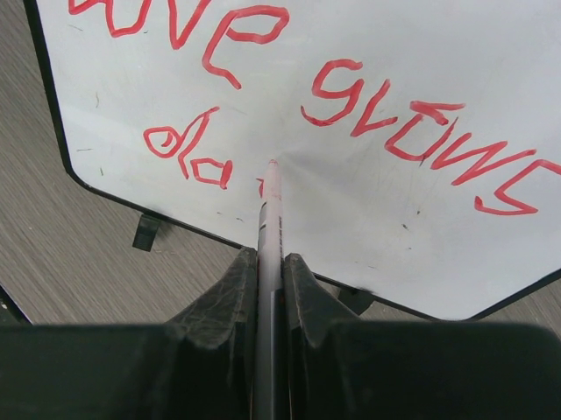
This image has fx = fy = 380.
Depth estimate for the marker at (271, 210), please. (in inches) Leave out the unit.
6
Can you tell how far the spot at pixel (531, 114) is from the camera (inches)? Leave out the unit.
6
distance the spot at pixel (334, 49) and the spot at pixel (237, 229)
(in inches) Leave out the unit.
5
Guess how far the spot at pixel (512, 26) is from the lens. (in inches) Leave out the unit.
5
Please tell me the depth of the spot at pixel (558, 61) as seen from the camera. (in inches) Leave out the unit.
5
